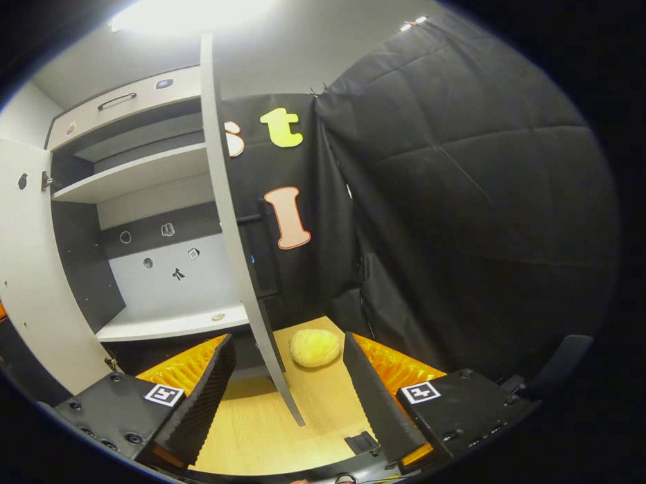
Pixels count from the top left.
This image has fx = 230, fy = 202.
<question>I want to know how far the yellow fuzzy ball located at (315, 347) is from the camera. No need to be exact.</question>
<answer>26 inches</answer>
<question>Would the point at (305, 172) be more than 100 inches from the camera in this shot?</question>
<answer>no</answer>
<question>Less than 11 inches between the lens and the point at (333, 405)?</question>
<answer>no</answer>
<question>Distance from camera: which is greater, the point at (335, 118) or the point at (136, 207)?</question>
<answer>the point at (335, 118)</answer>
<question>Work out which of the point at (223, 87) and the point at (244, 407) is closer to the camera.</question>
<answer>the point at (244, 407)</answer>
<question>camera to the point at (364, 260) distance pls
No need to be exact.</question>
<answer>43 inches</answer>
